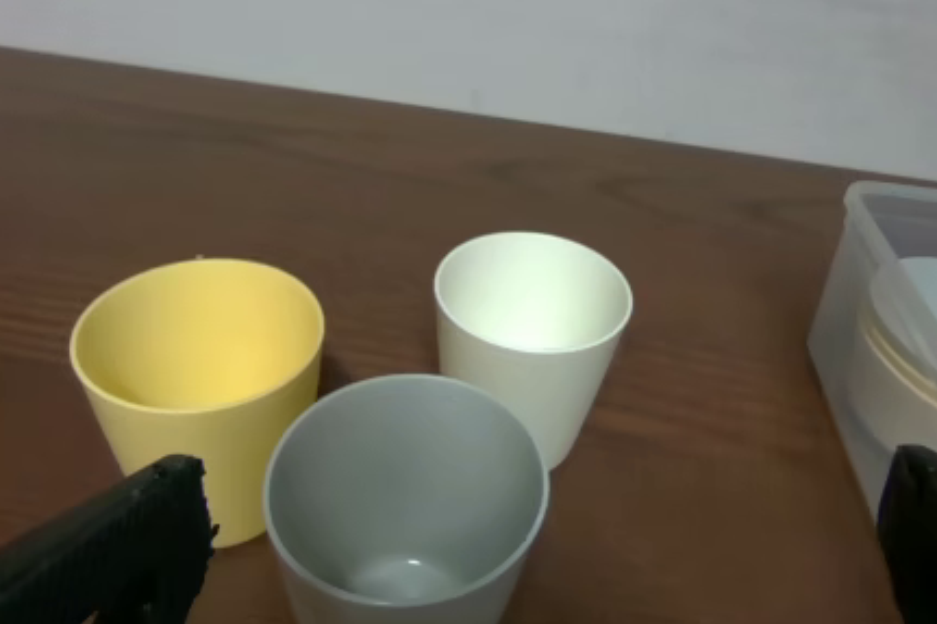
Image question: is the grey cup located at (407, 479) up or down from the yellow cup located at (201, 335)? down
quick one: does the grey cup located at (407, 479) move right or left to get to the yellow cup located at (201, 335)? left
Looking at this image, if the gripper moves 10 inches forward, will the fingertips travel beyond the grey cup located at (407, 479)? yes
